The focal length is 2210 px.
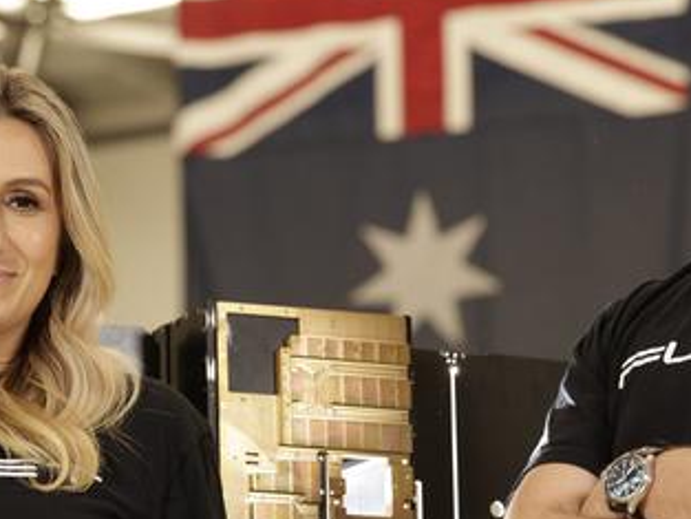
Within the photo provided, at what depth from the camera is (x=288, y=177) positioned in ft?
21.0

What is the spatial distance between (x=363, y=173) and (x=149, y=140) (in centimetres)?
254

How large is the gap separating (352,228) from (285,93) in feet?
1.52

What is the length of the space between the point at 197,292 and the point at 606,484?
4477 mm

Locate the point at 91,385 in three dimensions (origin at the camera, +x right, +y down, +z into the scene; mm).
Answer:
(-252, 125, 2201)

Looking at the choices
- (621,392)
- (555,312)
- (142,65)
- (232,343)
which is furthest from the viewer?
(142,65)

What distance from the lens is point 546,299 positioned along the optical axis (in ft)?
20.1

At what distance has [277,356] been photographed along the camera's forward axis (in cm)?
323

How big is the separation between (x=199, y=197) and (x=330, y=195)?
0.41 m

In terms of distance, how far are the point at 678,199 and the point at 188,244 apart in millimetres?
1456

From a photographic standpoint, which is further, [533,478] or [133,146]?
[133,146]

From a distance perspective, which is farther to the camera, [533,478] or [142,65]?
[142,65]

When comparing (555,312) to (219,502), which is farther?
(555,312)

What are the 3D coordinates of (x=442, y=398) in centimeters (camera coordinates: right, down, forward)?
(15, 22, 343)

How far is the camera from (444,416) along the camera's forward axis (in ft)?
11.2

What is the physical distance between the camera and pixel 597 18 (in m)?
6.13

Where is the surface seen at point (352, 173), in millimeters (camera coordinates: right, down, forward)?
(19, -248, 6357)

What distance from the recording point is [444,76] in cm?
633

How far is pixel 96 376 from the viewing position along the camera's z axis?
221cm

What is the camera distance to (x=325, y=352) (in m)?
3.27

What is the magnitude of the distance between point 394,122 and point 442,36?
0.28 meters

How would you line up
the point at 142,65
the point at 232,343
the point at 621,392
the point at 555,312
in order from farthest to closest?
1. the point at 142,65
2. the point at 555,312
3. the point at 232,343
4. the point at 621,392

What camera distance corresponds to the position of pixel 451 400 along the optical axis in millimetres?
3440
